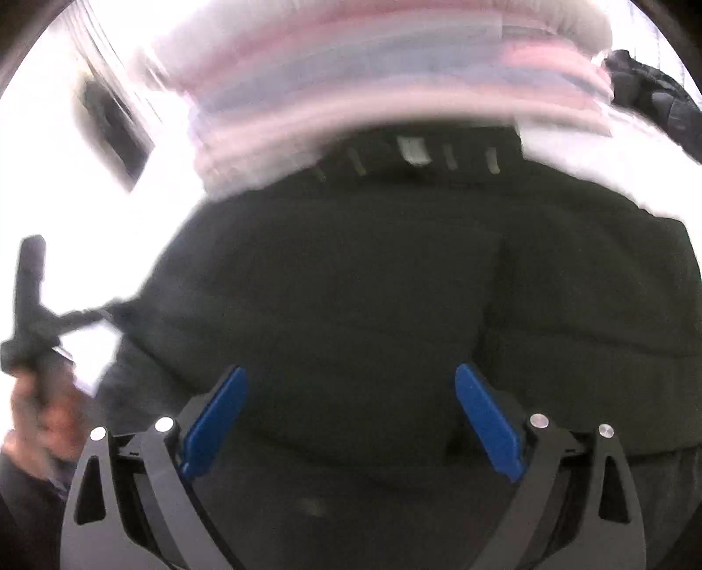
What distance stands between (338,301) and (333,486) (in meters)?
0.13

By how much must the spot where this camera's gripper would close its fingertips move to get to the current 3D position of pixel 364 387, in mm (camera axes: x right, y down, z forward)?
(5, 23, 36)

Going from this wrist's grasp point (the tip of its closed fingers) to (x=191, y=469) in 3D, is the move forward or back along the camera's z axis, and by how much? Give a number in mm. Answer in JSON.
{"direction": "back", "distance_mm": 72}

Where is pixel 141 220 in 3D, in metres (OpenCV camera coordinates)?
(-0.545, -0.186, 0.518)

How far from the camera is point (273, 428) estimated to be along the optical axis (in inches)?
6.39

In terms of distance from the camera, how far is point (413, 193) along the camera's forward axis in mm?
248

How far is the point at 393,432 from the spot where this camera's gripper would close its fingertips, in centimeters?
5.3

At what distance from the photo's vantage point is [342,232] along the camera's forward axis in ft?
0.81

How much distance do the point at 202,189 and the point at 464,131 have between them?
495 mm

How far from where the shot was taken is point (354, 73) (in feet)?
1.09

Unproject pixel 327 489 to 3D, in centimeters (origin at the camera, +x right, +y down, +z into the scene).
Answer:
(-1.6, 12.0, 13.3)

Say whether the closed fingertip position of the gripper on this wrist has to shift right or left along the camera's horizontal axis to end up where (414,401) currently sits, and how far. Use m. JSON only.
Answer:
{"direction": "right", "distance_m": 0.035}

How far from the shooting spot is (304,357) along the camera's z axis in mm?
188

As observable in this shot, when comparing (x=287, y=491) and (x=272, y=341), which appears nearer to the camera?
(x=287, y=491)

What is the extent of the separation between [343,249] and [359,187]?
0.279ft

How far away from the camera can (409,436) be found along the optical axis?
0.462 ft

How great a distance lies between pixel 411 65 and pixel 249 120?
0.29 m

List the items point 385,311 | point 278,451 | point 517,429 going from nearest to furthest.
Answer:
point 517,429 < point 278,451 < point 385,311

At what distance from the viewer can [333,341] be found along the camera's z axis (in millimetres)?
189

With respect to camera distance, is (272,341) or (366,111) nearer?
(272,341)

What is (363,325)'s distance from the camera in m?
0.19

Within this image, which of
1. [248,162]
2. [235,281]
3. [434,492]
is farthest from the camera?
[248,162]

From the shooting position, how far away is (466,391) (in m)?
0.10

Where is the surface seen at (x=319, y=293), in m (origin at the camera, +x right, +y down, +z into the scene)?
(-0.028, 0.001, 0.215)

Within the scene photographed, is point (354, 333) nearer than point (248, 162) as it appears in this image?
Yes

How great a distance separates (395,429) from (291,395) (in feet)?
0.24

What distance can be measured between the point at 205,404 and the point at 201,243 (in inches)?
11.02
